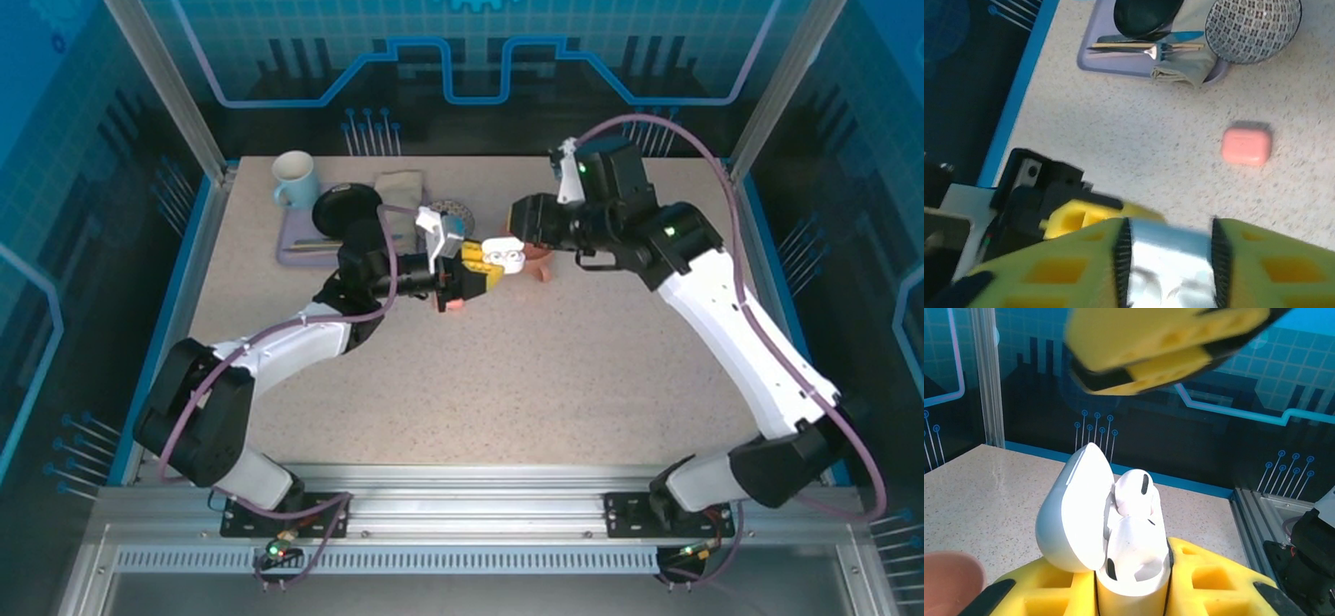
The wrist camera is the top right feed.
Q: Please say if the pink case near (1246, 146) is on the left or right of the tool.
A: right
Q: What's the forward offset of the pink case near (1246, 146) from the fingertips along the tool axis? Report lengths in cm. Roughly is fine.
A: 28
